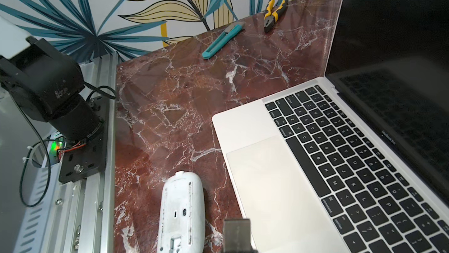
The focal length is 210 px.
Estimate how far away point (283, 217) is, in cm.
24.4
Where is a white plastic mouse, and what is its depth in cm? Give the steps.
Location: (182, 227)
Edge pixels: (159, 219), (204, 224)
Span in the image = √((204 − 159)² + (224 − 219)²) = 45 px
True span ≈ 5.4 cm
Distance from the camera = focal length × true span / span in the image = 210 × 5.4 / 45 = 25.2 cm
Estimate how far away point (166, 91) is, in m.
0.448
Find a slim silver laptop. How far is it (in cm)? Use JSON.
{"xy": [382, 165], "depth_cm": 25.9}
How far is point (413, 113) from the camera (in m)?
0.235
